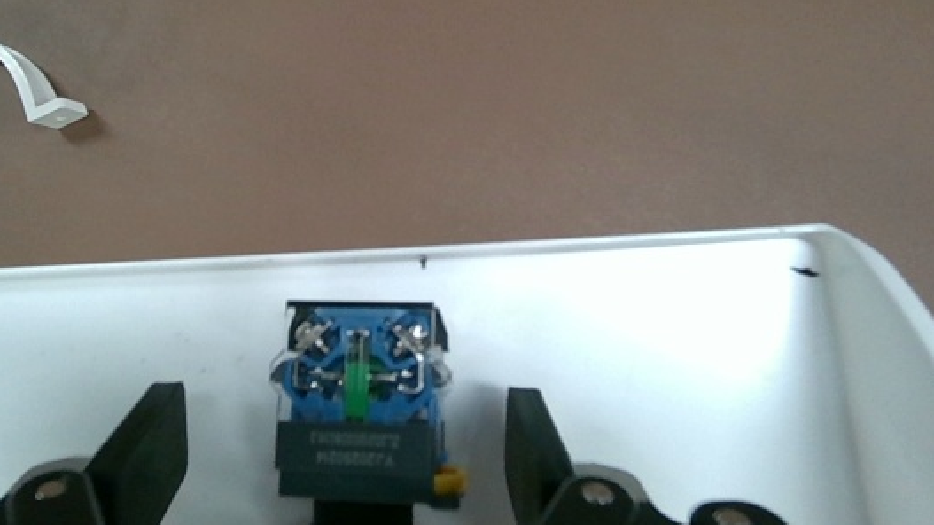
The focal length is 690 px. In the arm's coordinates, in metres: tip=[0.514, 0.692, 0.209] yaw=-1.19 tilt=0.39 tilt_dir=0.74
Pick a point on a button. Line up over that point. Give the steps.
Button: pixel (357, 407)
Going straight down, the gripper lands at: (351, 412)
Offset right in the image ≈ 0.006 m
Offset up in the image ≈ 0.003 m
Image right, in the arm's axes = (cos(yaw), sin(yaw)) = (cos(-1.19), sin(-1.19)) = (0.372, -0.928)
Image up, in the arm's axes = (-sin(yaw), cos(yaw)) = (0.928, 0.372)
Move = offset right × image right + offset up × image up = 0.006 × (0.372, -0.928) + 0.003 × (0.928, 0.372) = (0.005, -0.004) m
Target = tip + move = (0.514, 0.692) + (0.005, -0.004) = (0.519, 0.688) m
Length of the move = √(0.005² + (-0.004)²) = 0.006 m
Lined up before the move (within 0.02 m)? 0.006 < 0.02, so yes
